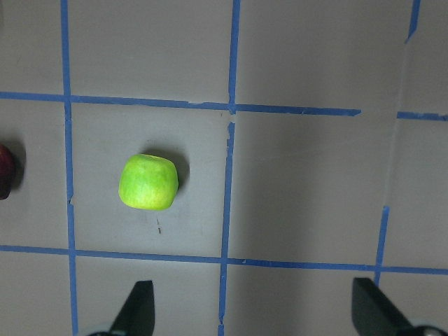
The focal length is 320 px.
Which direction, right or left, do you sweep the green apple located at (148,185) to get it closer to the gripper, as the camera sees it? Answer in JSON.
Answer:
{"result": "right"}
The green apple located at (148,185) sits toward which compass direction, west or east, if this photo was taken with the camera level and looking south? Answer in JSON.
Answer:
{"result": "east"}
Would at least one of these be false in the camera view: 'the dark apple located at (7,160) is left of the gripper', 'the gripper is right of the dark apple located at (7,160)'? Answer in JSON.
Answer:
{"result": "no"}
